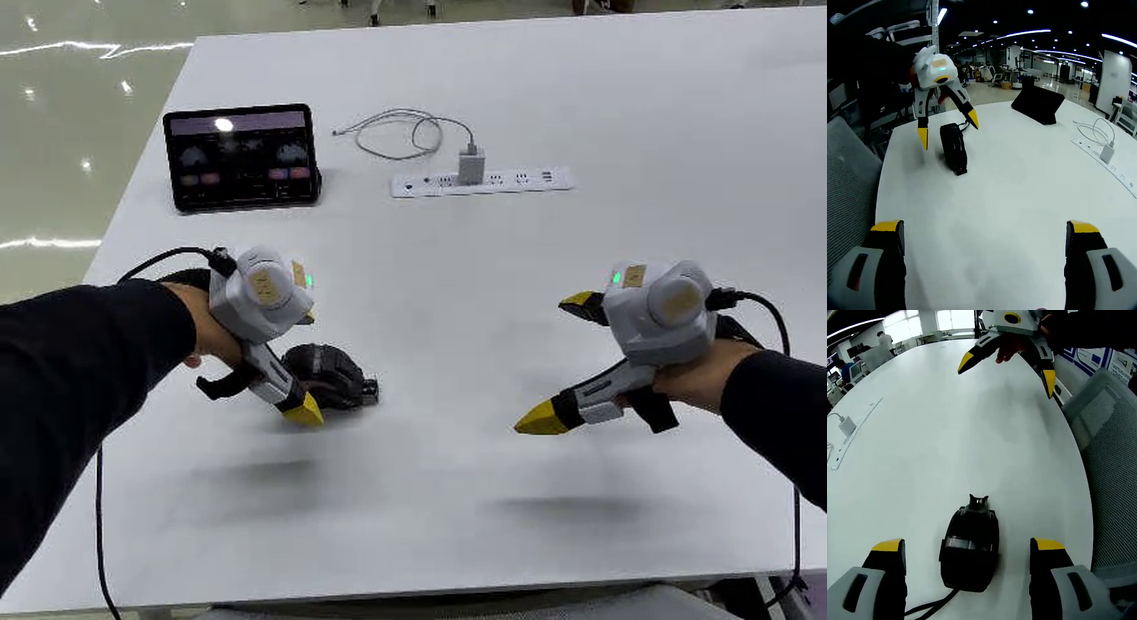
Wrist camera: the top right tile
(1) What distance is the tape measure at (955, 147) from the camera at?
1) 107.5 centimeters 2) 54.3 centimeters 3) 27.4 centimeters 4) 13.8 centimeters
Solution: 3)
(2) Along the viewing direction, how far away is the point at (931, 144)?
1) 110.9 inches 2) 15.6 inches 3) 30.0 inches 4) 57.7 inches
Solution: 2)
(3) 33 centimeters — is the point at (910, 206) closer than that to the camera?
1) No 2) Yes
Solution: 2)
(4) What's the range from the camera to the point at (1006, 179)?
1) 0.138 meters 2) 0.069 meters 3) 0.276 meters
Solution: 3)
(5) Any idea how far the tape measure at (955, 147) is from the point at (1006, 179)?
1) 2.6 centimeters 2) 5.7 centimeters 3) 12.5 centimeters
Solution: 3)
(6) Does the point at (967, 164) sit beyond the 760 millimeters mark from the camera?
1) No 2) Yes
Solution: 1)
